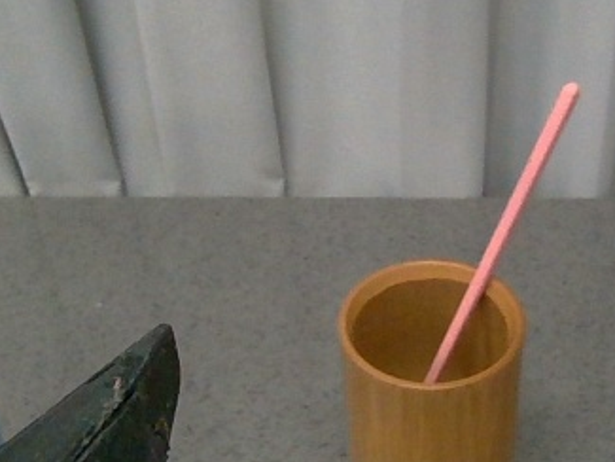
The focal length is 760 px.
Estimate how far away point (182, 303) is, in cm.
52.7
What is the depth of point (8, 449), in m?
0.074
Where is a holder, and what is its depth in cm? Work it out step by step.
Position in the image: (432, 417)
Edges: (351, 417), (515, 417)
Size in the image = 515 - 351 = 164 px
Real size ≈ 7.1 cm
Distance = focal length · real size / size in the image = 760 · 7.1 / 164 = 32.9 cm
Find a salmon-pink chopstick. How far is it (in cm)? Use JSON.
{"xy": [504, 233], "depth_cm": 33.6}
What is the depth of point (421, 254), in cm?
57.0
